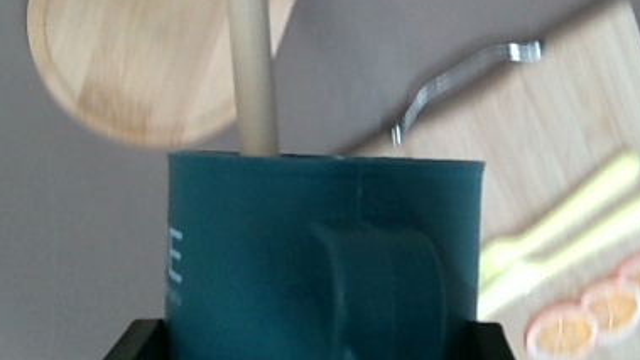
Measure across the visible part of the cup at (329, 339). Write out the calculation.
Physical span ≈ 6.2 cm
Endpoints: (170, 336), (466, 343)
Apparent span = sqrt((466 - 170)^2 + (343 - 336)^2) = 296 px
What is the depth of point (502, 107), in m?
0.433
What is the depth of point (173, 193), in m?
0.141
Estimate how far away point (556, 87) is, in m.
0.436
